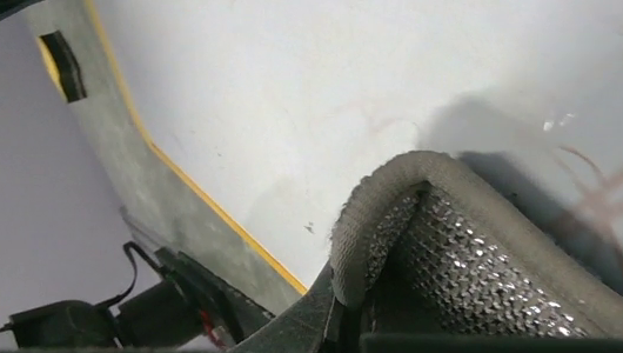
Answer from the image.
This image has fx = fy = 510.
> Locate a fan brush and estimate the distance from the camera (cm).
The camera can't see the fan brush from here.
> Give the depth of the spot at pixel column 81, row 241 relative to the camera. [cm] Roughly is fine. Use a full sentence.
From where the picture was taken, the spot at pixel column 81, row 241 is about 73 cm away.
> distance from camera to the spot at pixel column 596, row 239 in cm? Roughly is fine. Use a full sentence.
The spot at pixel column 596, row 239 sits 8 cm from the camera.
